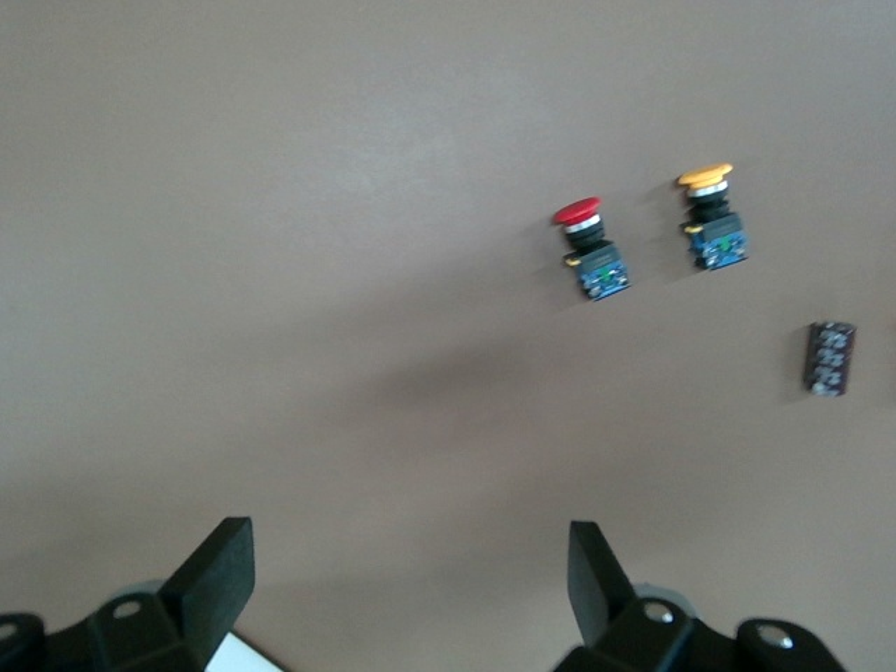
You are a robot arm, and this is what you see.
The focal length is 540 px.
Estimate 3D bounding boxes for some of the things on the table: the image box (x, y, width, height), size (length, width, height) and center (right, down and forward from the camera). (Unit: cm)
black terminal block: [804, 322, 51, 74], [6.4, 2.2, 2.9], [33.3, 1.9, 47.1] cm

